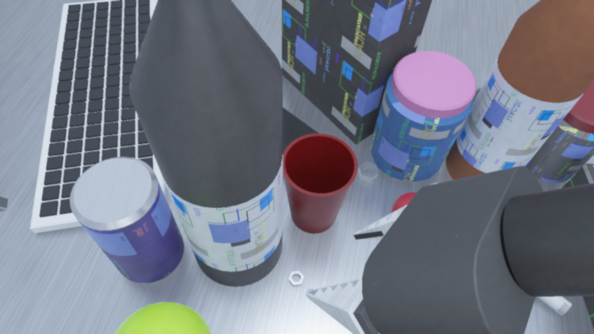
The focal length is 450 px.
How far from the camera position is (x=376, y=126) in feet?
1.596

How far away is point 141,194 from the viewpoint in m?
0.343

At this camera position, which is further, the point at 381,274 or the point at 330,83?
the point at 330,83

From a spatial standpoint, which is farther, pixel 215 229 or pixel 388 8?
pixel 388 8

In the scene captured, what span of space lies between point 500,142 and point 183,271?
0.327 metres

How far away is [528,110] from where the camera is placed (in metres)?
0.382

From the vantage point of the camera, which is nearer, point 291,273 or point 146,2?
point 291,273

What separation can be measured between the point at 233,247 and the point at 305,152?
4.85 inches

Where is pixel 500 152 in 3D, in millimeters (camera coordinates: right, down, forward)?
(195, -14, 432)

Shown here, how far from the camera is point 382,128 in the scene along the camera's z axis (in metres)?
0.462

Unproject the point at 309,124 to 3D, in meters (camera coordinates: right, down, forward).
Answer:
(0.015, -0.051, 0.544)

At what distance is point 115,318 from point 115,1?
447mm

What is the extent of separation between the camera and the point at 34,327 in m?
0.403

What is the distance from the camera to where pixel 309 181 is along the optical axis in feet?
1.530

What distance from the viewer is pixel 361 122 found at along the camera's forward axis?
19.52 inches

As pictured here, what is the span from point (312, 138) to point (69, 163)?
0.876 feet

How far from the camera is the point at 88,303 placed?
417mm
